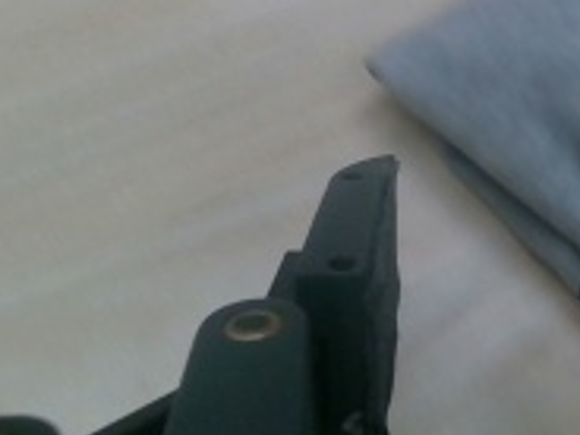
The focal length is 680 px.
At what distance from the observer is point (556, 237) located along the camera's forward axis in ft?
0.41

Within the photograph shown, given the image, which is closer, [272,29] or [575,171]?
[575,171]

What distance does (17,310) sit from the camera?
0.464ft

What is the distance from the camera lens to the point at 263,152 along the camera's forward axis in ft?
0.49

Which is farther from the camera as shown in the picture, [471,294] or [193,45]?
[193,45]

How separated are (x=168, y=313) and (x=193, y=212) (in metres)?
0.02

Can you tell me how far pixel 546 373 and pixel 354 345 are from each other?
66 mm

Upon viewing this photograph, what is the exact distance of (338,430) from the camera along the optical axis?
7.9 cm

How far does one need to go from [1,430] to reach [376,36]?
12.0 centimetres

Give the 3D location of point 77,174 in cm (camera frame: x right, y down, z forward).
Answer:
(-4.3, -0.9, 15.2)

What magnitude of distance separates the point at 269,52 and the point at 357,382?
4.00 inches

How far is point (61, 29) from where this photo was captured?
0.17 meters

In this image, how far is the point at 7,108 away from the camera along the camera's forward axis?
6.31 inches

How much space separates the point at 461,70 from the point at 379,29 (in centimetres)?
2.5

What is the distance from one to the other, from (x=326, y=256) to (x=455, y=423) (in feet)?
0.20

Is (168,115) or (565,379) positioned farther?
(168,115)

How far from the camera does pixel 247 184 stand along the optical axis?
0.15 m

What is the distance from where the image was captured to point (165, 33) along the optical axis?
0.17 meters

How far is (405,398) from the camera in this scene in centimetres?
12.6

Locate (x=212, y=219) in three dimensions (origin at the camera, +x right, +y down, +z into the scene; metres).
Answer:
(-0.015, 0.000, 0.145)

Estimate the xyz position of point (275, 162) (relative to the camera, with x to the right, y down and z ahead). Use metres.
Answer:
(-0.002, -0.012, 0.148)
